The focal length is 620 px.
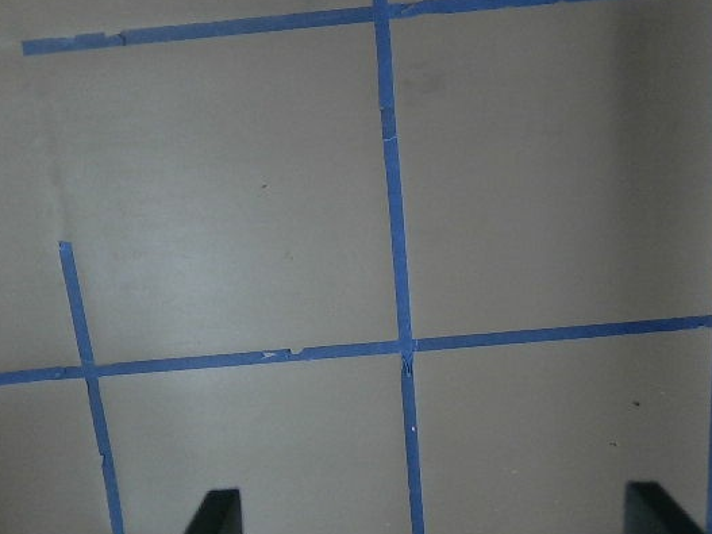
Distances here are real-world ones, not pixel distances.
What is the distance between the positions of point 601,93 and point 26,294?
1.459 feet

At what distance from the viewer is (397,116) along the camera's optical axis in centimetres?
43.8

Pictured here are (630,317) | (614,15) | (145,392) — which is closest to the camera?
(614,15)

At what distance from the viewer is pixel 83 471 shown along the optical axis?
1.679ft

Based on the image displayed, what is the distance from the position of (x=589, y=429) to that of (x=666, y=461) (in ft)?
0.23

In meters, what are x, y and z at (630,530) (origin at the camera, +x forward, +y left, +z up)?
(0.140, -0.063, -0.061)

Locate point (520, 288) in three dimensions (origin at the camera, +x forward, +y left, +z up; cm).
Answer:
(46.0, -12.3, -1.6)

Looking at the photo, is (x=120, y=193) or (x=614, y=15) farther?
(x=120, y=193)

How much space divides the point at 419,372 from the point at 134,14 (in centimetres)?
32.6

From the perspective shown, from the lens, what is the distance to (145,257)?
470 mm

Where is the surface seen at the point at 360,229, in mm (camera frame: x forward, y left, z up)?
(457, -3, 28)

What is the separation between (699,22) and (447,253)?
0.762 feet

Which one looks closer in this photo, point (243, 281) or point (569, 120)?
point (569, 120)

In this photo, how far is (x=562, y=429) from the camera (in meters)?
0.48

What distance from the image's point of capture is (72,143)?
45.5 centimetres

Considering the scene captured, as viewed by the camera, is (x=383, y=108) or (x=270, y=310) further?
(x=270, y=310)

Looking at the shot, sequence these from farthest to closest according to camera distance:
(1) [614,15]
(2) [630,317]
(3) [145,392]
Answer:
(3) [145,392] > (2) [630,317] > (1) [614,15]

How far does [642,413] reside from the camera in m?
0.48

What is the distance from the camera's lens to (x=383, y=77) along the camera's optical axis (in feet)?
1.42

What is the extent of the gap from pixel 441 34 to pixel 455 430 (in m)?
0.29

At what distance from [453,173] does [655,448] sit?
0.889 ft

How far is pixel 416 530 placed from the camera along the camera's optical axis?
508mm

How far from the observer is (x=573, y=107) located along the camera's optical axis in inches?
16.92
